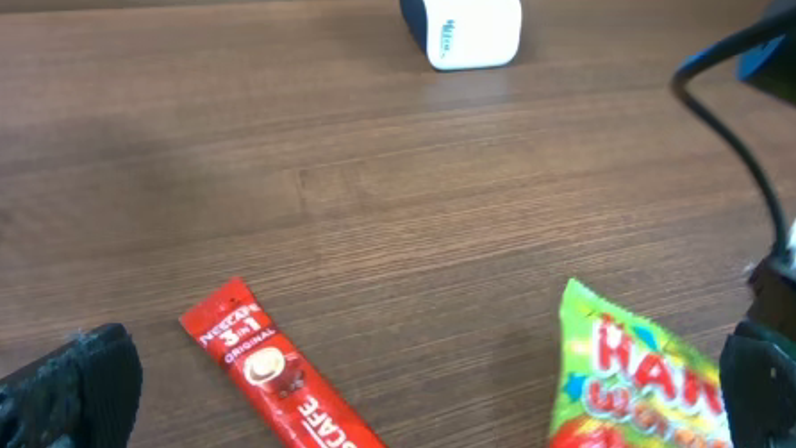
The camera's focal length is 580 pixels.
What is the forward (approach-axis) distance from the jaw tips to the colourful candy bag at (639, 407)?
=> 10.0 centimeters
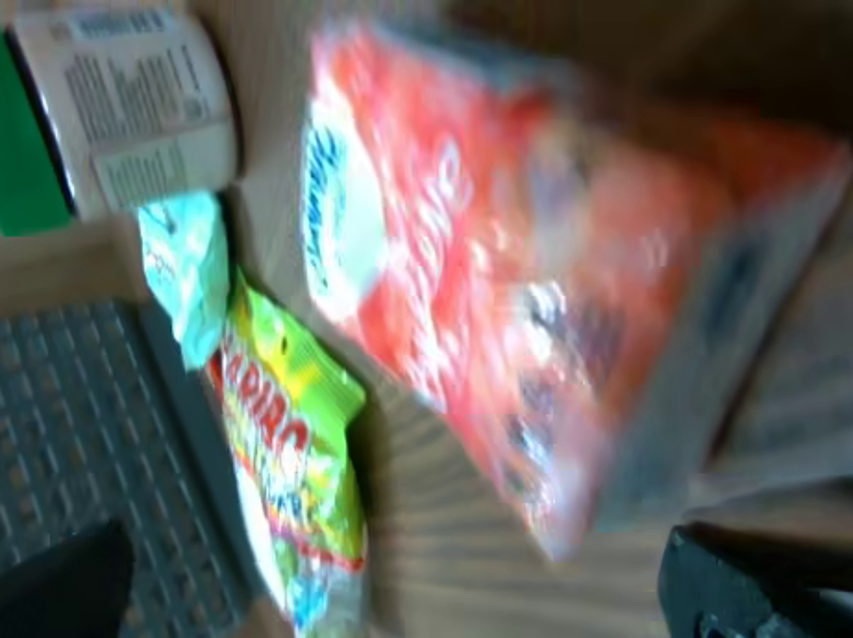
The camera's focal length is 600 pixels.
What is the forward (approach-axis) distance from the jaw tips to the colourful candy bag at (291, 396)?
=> 12.2 centimeters
